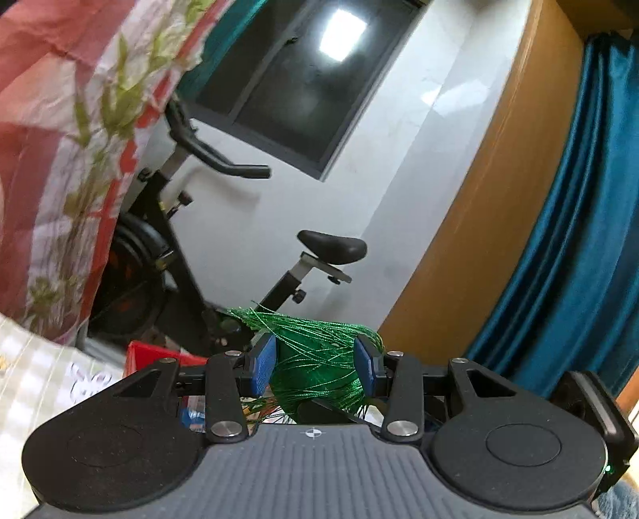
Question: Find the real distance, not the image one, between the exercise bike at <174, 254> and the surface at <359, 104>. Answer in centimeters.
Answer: 106.2cm

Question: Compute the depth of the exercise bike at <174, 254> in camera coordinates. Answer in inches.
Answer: 37.9in

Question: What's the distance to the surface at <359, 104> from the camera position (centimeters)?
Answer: 126.6cm

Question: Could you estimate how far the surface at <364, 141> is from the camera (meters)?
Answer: 1.236m

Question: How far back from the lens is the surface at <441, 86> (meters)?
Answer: 1.193m

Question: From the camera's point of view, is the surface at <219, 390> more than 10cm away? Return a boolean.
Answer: false

